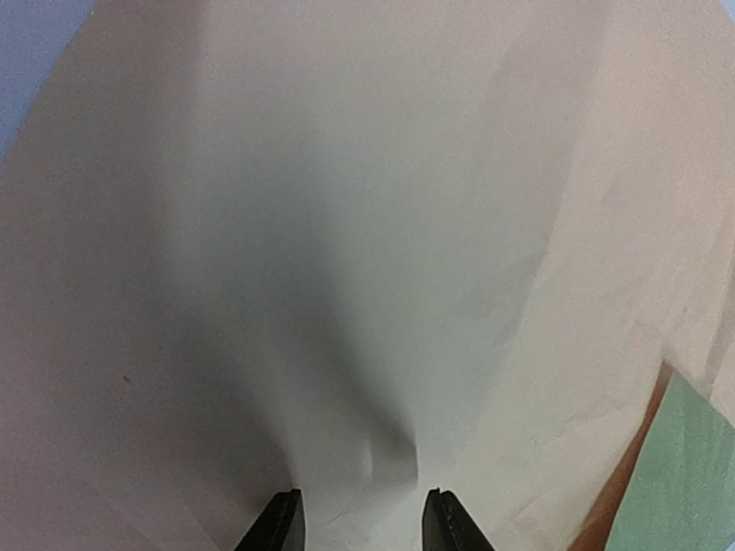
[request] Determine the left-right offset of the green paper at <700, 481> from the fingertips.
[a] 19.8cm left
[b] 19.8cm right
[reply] [b]
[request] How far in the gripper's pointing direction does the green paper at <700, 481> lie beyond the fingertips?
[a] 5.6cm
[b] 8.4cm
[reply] [a]
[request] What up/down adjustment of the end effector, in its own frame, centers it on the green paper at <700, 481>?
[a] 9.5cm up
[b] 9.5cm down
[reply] [b]
